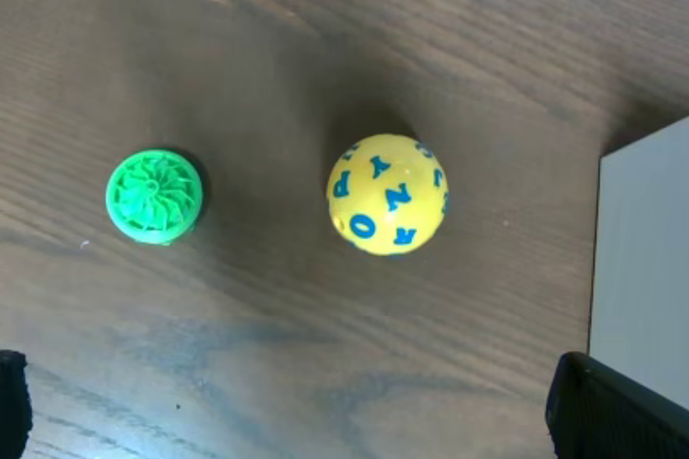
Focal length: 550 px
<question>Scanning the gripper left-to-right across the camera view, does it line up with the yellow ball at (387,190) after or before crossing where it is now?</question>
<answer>After.</answer>
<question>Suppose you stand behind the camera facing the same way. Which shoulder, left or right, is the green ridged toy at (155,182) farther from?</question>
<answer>Right.</answer>
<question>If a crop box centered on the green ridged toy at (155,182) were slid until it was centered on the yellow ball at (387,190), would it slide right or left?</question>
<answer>Right.</answer>
